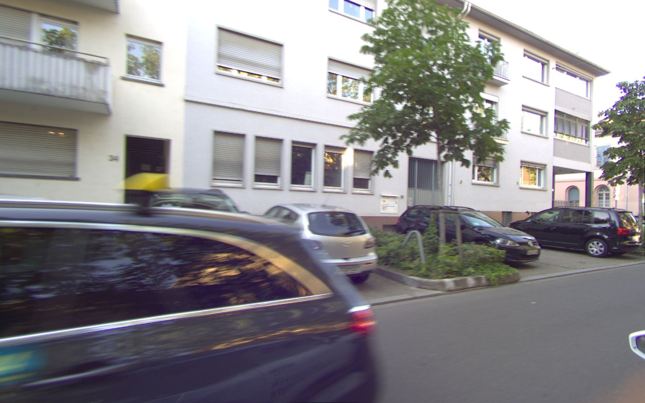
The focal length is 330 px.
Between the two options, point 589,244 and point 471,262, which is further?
point 589,244

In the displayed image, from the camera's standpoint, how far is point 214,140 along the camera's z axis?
1068 cm

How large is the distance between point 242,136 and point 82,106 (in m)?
4.34

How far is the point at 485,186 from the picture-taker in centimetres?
1735

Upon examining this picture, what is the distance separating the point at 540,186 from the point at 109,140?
21.7 metres

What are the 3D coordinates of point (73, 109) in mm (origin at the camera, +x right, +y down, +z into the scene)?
(-6661, -2405, 8740)

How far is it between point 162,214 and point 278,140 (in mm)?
10602

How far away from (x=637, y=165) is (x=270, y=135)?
15101 mm

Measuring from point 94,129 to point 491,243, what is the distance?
1094 centimetres

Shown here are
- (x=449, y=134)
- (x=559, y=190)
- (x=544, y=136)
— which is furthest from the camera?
(x=559, y=190)

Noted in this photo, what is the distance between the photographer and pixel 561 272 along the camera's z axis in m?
8.19

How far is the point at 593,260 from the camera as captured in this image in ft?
32.5

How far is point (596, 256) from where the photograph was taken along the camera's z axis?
10.7 metres

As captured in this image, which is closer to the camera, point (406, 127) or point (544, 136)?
point (406, 127)

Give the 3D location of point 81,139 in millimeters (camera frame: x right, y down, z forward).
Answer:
(-6528, -1651, 8864)

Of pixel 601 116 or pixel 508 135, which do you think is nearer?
pixel 601 116

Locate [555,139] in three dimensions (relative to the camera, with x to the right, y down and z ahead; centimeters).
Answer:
(1467, -395, 2102)

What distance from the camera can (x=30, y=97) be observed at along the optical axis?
7.86m

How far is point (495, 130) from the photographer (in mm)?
6751

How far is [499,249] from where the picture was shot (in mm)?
7467

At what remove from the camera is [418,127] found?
7393mm

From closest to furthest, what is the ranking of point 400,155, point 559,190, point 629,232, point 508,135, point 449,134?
point 449,134 → point 629,232 → point 400,155 → point 508,135 → point 559,190

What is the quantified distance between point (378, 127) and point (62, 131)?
27.2 ft
